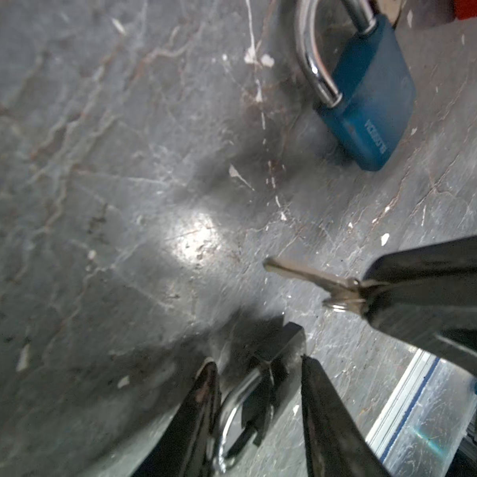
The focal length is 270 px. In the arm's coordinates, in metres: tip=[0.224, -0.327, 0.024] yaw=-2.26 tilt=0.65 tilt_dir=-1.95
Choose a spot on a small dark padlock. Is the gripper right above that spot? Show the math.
Small dark padlock: at (269, 384)
Spot straight below the gripper: (260, 380)
Gap right in the image ≈ 0.003 m
Gap up in the image ≈ -0.002 m
Image right, in the arm's axes = (cos(yaw), sin(yaw)) = (cos(-2.26), sin(-2.26)) = (-0.636, -0.772)
Image up, in the arm's axes = (-sin(yaw), cos(yaw)) = (0.772, -0.636)
Move = gap right * image right + gap up * image up = 0.003 * (-0.636, -0.772) + (-0.002) * (0.772, -0.636) = (-0.003, -0.001) m
New position = tip + move = (0.224, -0.327) + (-0.003, -0.001) = (0.221, -0.328) m
Distance to move = sqrt((-0.003)^2 + (-0.001)^2) = 0.003 m
Lined up (within 0.02 m)? 0.003 < 0.02, so yes
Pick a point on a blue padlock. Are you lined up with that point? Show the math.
Blue padlock: at (367, 93)
Spot straight below the gripper: (260, 380)
Gap right in the image ≈ 0.041 m
Gap up in the image ≈ 0.090 m
Image right, in the arm's axes = (cos(yaw), sin(yaw)) = (cos(-2.26), sin(-2.26)) = (-0.636, -0.772)
Image up, in the arm's axes = (-sin(yaw), cos(yaw)) = (0.772, -0.636)
Move = gap right * image right + gap up * image up = 0.041 * (-0.636, -0.772) + 0.090 * (0.772, -0.636) = (0.043, -0.089) m
New position = tip + move = (0.224, -0.327) + (0.043, -0.089) = (0.267, -0.416) m
Distance to move = sqrt(0.043^2 + (-0.089)^2) = 0.099 m
Lined up (within 0.02 m)? 0.099 >= 0.02, so no
